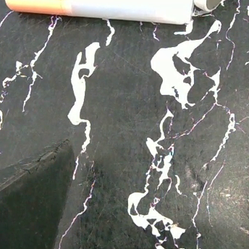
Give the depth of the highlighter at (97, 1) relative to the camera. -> The highlighter at (97, 1) sits about 18.6 cm away.
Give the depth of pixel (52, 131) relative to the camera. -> Pixel (52, 131) sits about 17.8 cm away.
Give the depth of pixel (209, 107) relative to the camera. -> Pixel (209, 107) sits about 16.1 cm away.
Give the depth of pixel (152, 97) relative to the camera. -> Pixel (152, 97) sits about 17.1 cm away.
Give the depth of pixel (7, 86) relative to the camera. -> Pixel (7, 86) sits about 19.5 cm away.
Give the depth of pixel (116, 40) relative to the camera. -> Pixel (116, 40) sits about 18.8 cm away.
